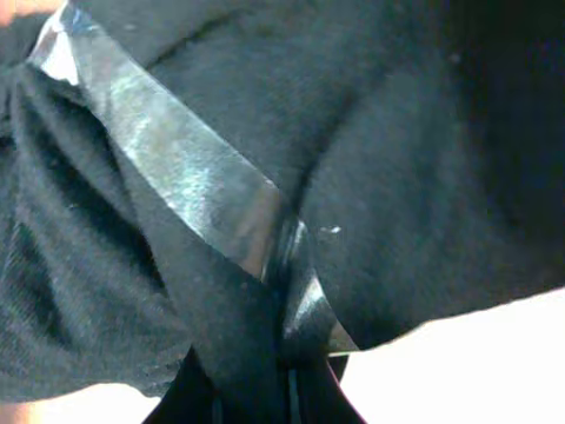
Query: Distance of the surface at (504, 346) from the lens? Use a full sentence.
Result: The picture puts the surface at (504, 346) at a depth of 307 millimetres.
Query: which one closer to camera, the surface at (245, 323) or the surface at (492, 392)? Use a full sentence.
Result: Depth-wise, of the surface at (245, 323) and the surface at (492, 392), the nearer is the surface at (245, 323).
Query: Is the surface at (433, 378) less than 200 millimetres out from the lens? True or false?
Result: False
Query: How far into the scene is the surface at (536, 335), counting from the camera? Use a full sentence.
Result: The camera is separated from the surface at (536, 335) by 304 millimetres.
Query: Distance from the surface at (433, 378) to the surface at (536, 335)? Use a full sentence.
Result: The distance from the surface at (536, 335) to the surface at (433, 378) is 84 millimetres.
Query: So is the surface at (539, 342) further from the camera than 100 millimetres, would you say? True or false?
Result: True
